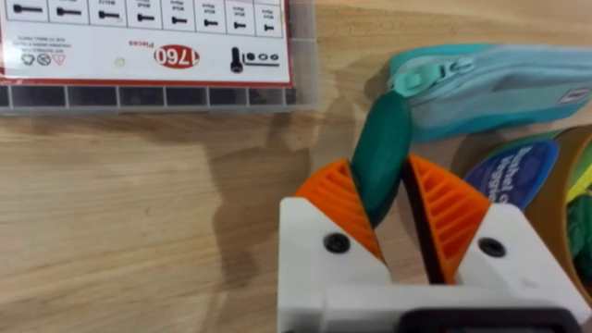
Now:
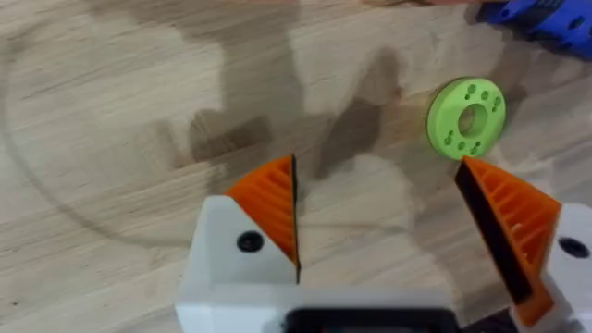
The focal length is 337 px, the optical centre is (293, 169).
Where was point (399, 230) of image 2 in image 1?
out of view
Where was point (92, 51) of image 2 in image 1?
[136, 315]
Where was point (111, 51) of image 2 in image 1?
[160, 315]
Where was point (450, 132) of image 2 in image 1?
out of view
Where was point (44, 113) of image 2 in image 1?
out of view
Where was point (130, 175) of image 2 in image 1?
out of view
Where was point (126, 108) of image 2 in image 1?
out of view
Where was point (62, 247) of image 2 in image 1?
out of view
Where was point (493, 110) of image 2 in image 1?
out of view
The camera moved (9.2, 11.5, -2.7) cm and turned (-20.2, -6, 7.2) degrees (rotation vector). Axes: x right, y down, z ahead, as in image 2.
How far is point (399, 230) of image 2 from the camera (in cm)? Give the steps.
Match in image 1: out of view, so can't triangulate
Depth by eye: about 40.3 cm
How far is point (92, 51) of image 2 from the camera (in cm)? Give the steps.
Match in image 1: (136, 315)
Lens distortion: small
With the camera's turn undone = (136, 315) rotated by (20.2, 6, -7.2) degrees = (199, 199)
Parallax in y = 199 - 51 = 148 px
Pixels from centre = 199 - 169 = 30 px
Depth = (focal length * move down - pixels from centre * move ahead) / parallax = (337 * 11.5 - 30 * (-2.7)) / 148 = (3875.5 - (-81)) / 148 = 3956.5 / 148 = 26.7 cm
